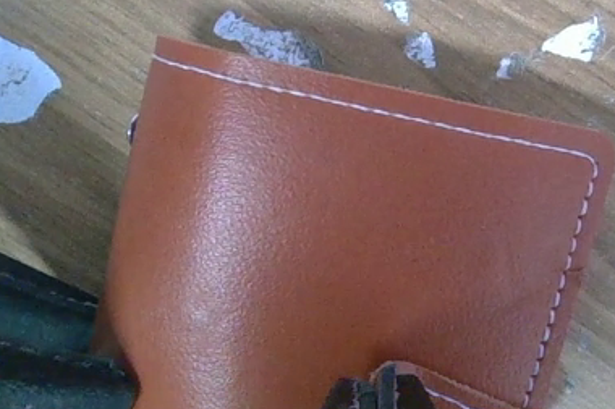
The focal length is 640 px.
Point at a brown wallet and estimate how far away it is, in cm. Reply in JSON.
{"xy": [322, 227], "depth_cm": 9.6}
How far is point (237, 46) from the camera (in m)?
0.108
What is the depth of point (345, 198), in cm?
9.5
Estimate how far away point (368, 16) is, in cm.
10.5
